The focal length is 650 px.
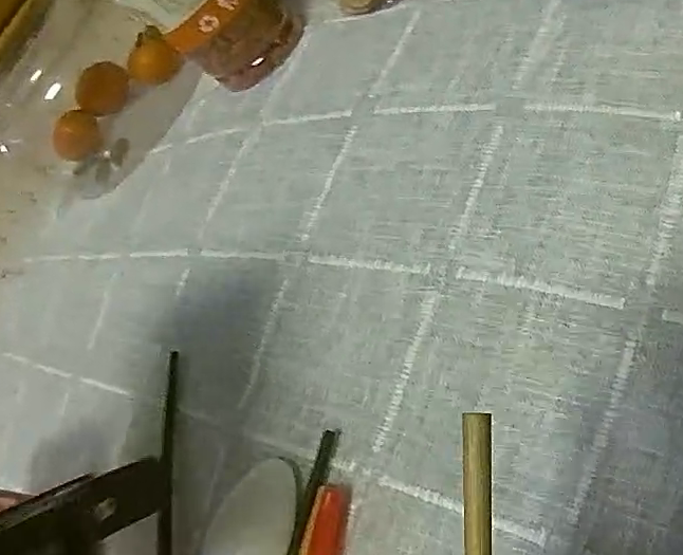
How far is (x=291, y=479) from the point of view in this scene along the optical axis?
219 mm

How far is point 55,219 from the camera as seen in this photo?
0.459 meters

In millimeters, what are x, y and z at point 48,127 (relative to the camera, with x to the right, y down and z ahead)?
(-198, -114, 404)

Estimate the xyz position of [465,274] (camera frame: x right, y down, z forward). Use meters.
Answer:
(0.041, -0.001, 0.214)

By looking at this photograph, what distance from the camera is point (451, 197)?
0.765 feet

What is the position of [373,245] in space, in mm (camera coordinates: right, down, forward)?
(12, -12, 245)

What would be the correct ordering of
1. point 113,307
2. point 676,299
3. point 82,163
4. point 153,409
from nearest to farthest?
point 676,299 → point 153,409 → point 113,307 → point 82,163

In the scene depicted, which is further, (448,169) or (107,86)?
(107,86)

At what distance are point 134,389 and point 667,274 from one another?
0.238 m

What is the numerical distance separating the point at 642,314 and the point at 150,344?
0.734 ft

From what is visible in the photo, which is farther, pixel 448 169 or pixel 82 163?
pixel 82 163

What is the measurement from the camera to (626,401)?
163mm

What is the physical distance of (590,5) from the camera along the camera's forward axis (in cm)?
24.2

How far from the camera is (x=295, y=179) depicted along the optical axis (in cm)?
29.2

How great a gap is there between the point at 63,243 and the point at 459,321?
324 mm

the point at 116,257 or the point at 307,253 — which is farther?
the point at 116,257

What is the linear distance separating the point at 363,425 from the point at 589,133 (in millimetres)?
126

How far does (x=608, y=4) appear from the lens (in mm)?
237

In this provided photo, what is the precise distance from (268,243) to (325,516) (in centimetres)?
12.8

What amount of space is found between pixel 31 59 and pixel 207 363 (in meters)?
0.240

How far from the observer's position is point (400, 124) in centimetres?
26.8

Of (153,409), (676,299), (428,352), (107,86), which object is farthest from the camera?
(107,86)

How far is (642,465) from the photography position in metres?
0.153
